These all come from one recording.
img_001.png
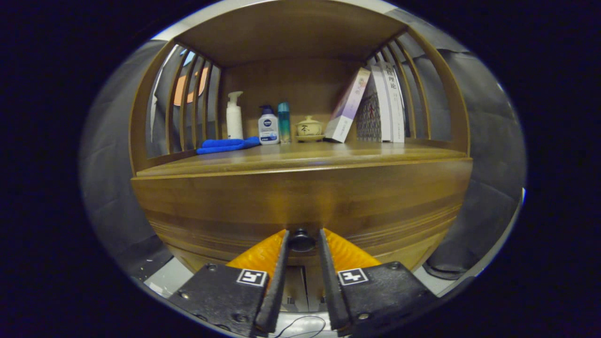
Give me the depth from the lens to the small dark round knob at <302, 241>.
~5.1 inches
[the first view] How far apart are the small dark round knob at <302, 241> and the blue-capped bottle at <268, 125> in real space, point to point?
~15.2 inches
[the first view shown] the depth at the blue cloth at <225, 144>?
~12.9 inches
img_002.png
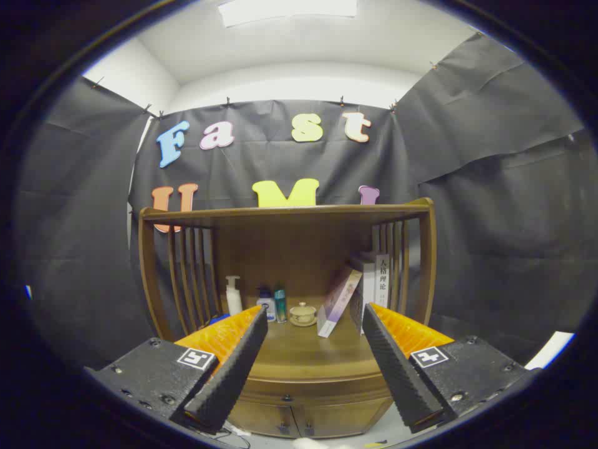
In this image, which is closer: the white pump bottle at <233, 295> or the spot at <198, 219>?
the spot at <198, 219>
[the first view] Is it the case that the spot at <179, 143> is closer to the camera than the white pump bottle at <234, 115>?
yep
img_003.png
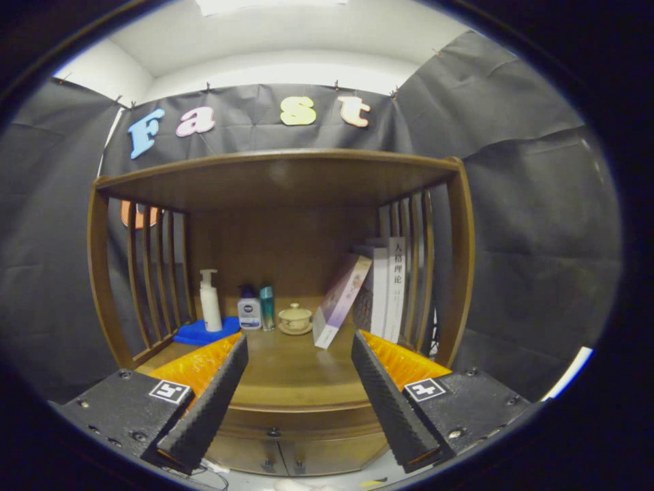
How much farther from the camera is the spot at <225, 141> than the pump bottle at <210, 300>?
~15.7 inches
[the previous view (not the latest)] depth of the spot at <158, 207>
~37.6 inches
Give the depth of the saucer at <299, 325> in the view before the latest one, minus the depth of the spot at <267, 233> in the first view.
16.2 inches
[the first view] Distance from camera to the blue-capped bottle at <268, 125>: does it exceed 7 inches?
yep
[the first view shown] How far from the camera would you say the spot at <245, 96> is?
~16.5 inches
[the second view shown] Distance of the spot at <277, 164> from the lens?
~41.7 inches
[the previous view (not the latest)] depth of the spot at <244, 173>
~41.1 inches
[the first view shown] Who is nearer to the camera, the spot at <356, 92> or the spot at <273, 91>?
the spot at <356, 92>
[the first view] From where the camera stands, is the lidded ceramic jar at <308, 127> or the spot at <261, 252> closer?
the spot at <261, 252>
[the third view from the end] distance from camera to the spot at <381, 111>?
~11.6 inches
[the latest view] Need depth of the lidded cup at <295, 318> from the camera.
~19.4 inches
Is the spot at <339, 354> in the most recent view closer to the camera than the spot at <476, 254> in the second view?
yep
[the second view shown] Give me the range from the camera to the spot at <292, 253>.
~25.4 inches
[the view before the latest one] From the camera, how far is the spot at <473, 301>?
~21.3 inches
